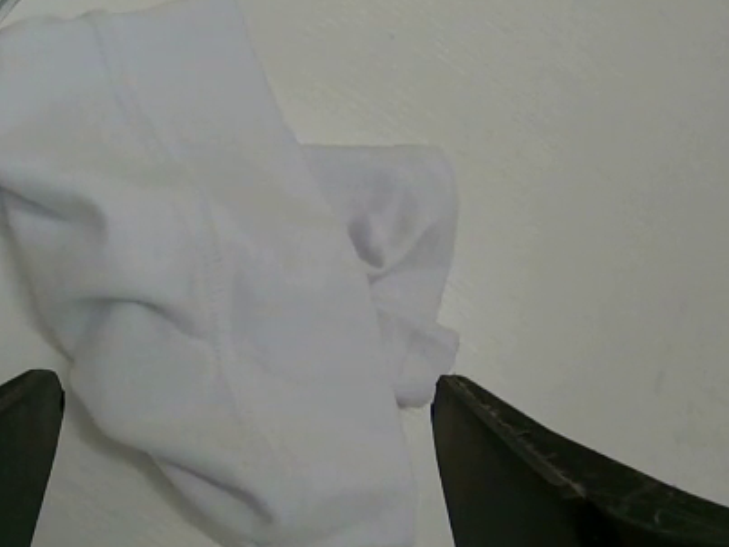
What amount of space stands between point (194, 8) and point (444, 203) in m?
0.153

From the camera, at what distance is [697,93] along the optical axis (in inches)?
17.00

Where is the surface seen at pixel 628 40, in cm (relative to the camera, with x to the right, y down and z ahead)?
(14.5, -12.8, 42.1)

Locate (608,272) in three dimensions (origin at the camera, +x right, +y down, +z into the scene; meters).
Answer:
(0.128, 0.000, 0.398)

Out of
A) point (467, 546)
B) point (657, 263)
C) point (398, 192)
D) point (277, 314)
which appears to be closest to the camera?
point (467, 546)

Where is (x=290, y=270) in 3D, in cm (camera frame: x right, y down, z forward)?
(-3.3, -0.1, 31.0)

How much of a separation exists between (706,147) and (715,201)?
3.1 cm

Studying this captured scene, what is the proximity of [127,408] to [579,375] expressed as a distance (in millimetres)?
234

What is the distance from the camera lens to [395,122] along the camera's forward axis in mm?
368

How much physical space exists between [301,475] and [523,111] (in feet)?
0.735

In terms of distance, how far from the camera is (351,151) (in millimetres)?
353

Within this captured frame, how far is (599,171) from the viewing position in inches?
15.91

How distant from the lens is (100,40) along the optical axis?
319 mm

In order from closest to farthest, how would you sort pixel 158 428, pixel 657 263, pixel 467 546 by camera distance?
pixel 467 546 → pixel 158 428 → pixel 657 263

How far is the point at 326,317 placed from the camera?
1.045ft

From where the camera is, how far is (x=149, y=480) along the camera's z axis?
30.3 centimetres

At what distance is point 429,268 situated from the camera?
14.17 inches

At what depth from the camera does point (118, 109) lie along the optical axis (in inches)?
12.16

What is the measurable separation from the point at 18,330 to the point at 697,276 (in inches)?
13.98

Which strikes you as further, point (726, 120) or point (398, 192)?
point (726, 120)

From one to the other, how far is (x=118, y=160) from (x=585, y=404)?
0.262 metres

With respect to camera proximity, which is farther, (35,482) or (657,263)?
(657,263)

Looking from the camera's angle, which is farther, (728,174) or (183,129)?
(728,174)
